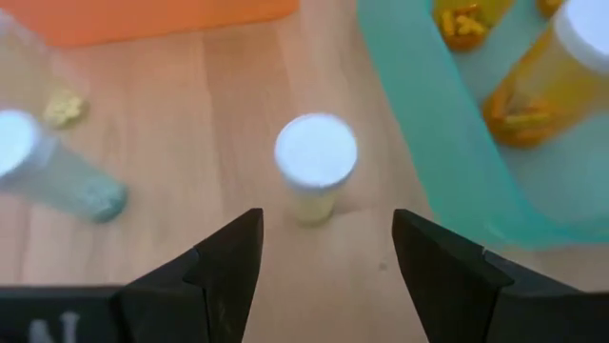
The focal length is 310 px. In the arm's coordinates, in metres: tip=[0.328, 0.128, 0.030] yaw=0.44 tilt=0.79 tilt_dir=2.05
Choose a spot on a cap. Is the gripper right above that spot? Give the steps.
Cap: pixel (316, 146)
Where the gripper would land: (329, 247)
Gap right in the picture ~ -0.005 m
Gap up in the picture ~ 0.021 m
Picture right, in the arm's axes = (cos(yaw), sin(yaw)) = (cos(0.44), sin(0.44)) = (0.905, 0.426)
Picture up, in the arm's axes = (-sin(yaw), cos(yaw)) = (-0.426, 0.905)
Move = gap right * picture right + gap up * picture up = -0.005 * (0.905, 0.426) + 0.021 * (-0.426, 0.905) = (-0.013, 0.017) m
Goal = tip + move = (0.328, 0.128) + (-0.013, 0.017) = (0.315, 0.145) m
Length of the move = sqrt((-0.013)**2 + 0.017**2) = 0.021 m
Lined up (within 0.02 m)? 0.021 >= 0.02, so no
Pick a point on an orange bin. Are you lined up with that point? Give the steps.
Orange bin: pixel (70, 22)
Where the gripper would land: (329, 247)
Gap right in the picture ~ -0.146 m
Gap up in the picture ~ 0.124 m
Picture right, in the arm's axes = (cos(yaw), sin(yaw)) = (cos(0.44), sin(0.44)) = (0.905, 0.426)
Picture up, in the arm's axes = (-sin(yaw), cos(yaw)) = (-0.426, 0.905)
Move = gap right * picture right + gap up * picture up = -0.146 * (0.905, 0.426) + 0.124 * (-0.426, 0.905) = (-0.185, 0.050) m
Goal = tip + move = (0.328, 0.128) + (-0.185, 0.050) = (0.143, 0.178) m
Length of the move = sqrt((-0.185)**2 + 0.050**2) = 0.192 m
Lined up (within 0.02 m)? 0.192 >= 0.02, so no
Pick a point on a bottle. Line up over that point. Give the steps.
Bottle: pixel (550, 91)
Where the gripper would land: (329, 247)
Gap right in the picture ~ 0.094 m
Gap up in the picture ~ 0.057 m
Picture right, in the arm's axes = (cos(yaw), sin(yaw)) = (cos(0.44), sin(0.44)) = (0.905, 0.426)
Picture up, in the arm's axes = (-sin(yaw), cos(yaw)) = (-0.426, 0.905)
Move = gap right * picture right + gap up * picture up = 0.094 * (0.905, 0.426) + 0.057 * (-0.426, 0.905) = (0.061, 0.092) m
Goal = tip + move = (0.328, 0.128) + (0.061, 0.092) = (0.389, 0.220) m
Length of the move = sqrt(0.061**2 + 0.092**2) = 0.110 m
Lined up before the move (within 0.02 m)? 0.110 >= 0.02, so no
